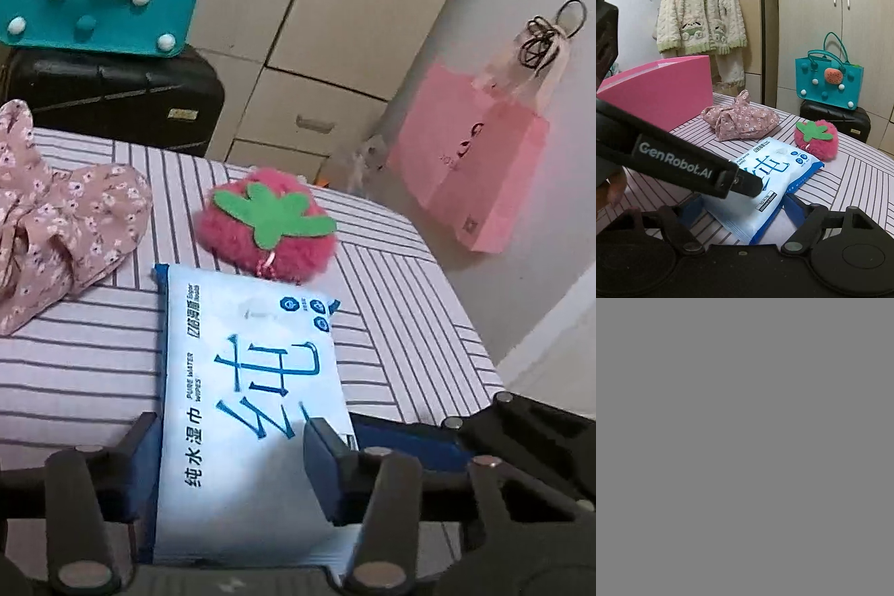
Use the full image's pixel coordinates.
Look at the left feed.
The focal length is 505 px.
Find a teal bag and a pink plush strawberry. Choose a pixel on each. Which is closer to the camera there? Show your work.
Teal bag: at (72, 14), depth ≈ 60.2 cm
Pink plush strawberry: at (271, 227), depth ≈ 22.6 cm
Compare the depths: 22.6 < 60.2
Closer to the camera: pink plush strawberry
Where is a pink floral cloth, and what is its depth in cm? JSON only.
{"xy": [22, 227], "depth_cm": 15.0}
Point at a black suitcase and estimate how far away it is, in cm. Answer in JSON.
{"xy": [116, 92], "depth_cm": 68.4}
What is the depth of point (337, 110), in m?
1.071
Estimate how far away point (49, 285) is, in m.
0.167
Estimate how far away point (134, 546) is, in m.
0.137
